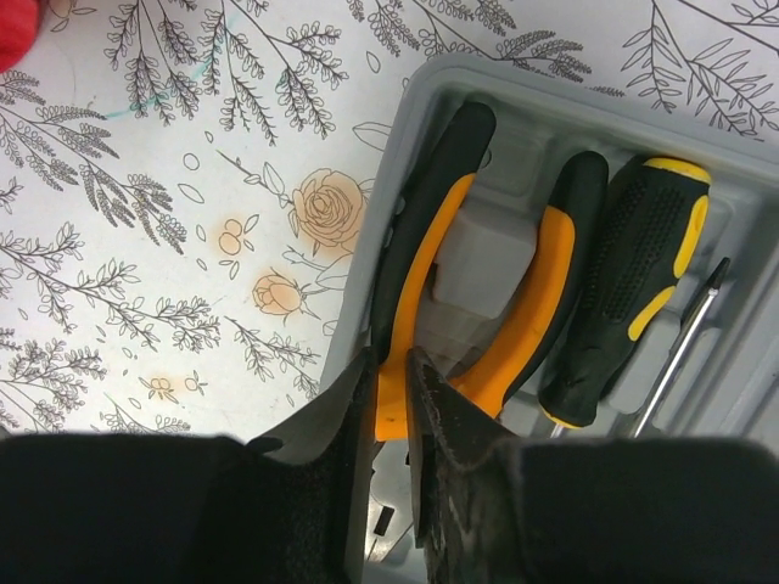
Relative to the end effector, the orange-and-black pliers falls on the right.
The gap from the gripper tips to the black-and-yellow ribbed-handled screwdriver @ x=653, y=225 is around 8.3 centimeters.
Moving straight along its axis, the tool tip reaches the level of the orange-and-black pliers after 2.2 centimeters.
